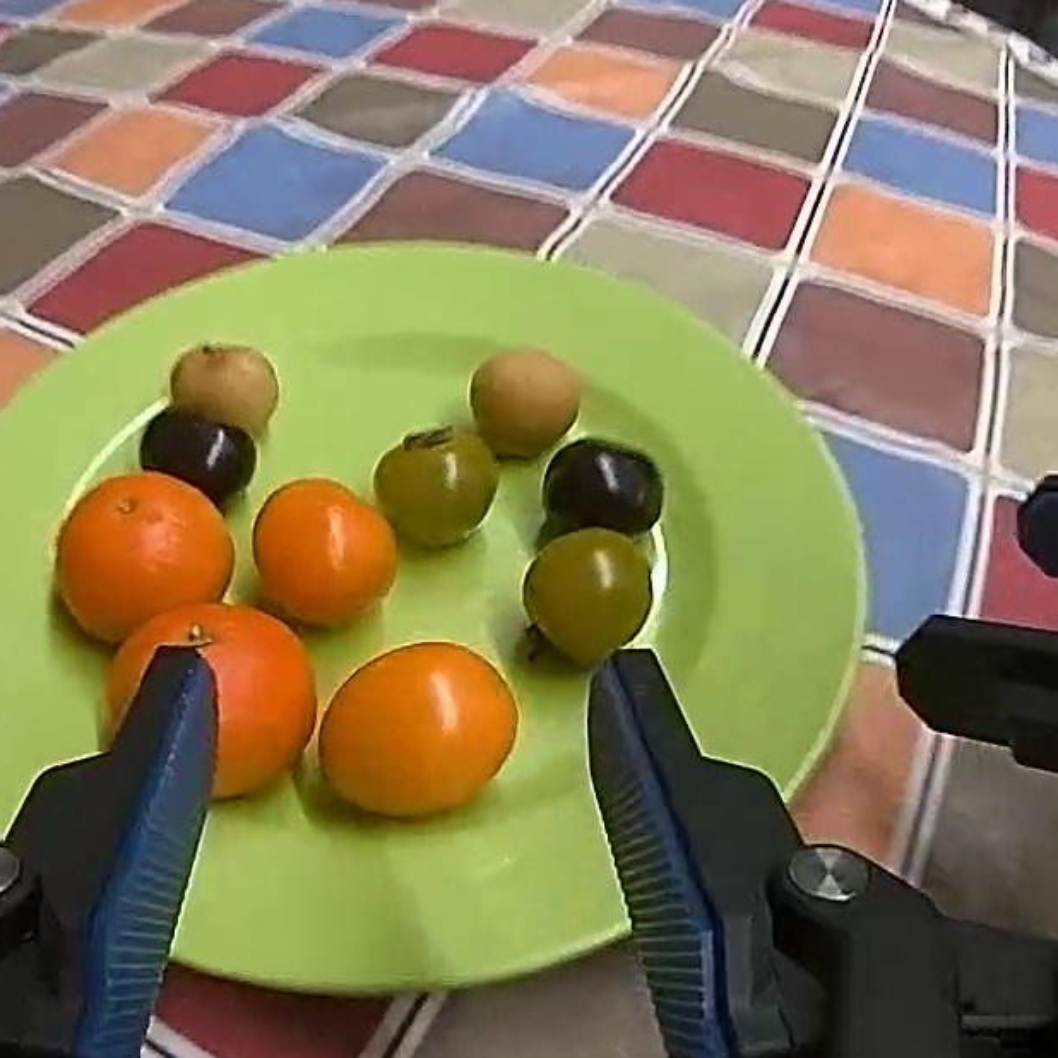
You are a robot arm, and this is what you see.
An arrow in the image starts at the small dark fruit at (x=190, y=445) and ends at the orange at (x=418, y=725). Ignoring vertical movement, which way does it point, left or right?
Right.

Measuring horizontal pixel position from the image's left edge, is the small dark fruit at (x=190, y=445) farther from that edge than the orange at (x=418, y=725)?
No.

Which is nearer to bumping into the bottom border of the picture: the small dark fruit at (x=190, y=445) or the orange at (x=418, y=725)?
The orange.

